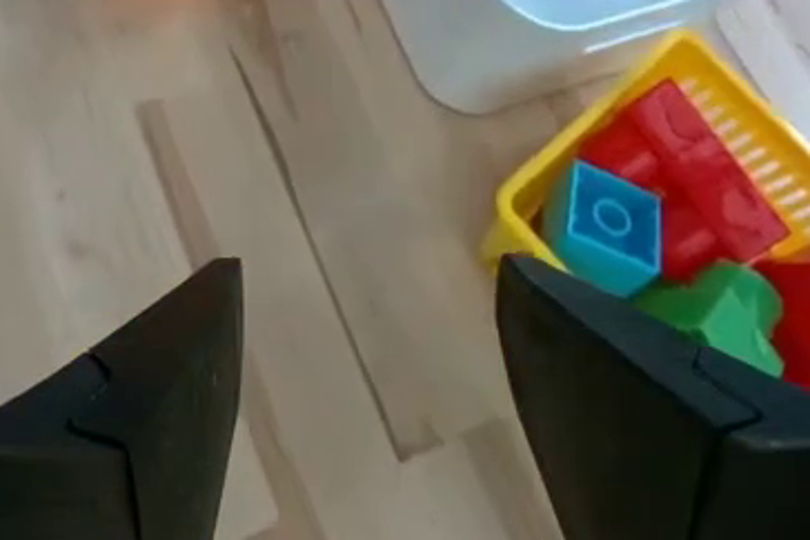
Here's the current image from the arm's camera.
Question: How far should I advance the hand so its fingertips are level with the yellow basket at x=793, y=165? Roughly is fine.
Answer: About 151 millimetres along the axis.

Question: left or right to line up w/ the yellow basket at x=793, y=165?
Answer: Right, that's it.

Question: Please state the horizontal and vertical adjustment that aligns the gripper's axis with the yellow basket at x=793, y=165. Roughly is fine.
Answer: Shift 163 millimetres right and 33 millimetres down.

